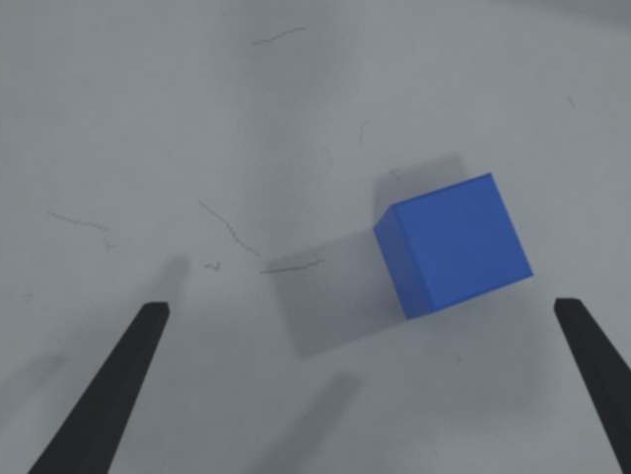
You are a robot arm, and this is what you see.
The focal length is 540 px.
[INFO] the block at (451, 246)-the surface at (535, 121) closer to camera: the block at (451, 246)
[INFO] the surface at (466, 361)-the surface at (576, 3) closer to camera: the surface at (466, 361)
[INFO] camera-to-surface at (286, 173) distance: 6.7 inches
